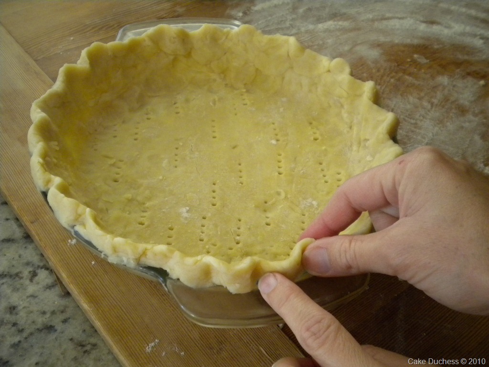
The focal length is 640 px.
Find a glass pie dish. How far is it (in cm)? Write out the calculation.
Pixel: (220, 297)
Endpoints: (159, 21), (261, 324)
Apparent span = sqrt((261 - 159)^2 + (324 - 21)^2) = 320 px
True span ≈ 19.3 cm
Depth = focal length * true span / apparent span = 640 * 19.3 / 320 = 38.6 cm
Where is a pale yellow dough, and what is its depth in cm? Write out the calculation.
Pixel: (204, 148)
Endpoints: (31, 160), (398, 145)
Apparent span = sqrt((398 - 31)^2 + (160 - 145)^2) = 367 px
True span ≈ 27.2 cm
Depth = focal length * true span / apparent span = 640 * 27.2 / 367 = 47.4 cm
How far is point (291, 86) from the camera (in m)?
0.52
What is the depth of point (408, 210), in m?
0.35
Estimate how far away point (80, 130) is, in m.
0.47
